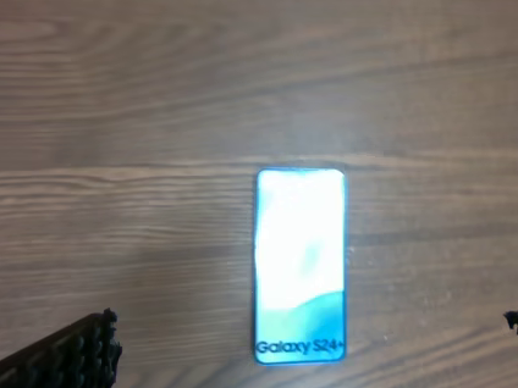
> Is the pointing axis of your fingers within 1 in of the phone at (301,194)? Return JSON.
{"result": false}
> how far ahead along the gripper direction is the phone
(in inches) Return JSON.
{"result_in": 9.1}
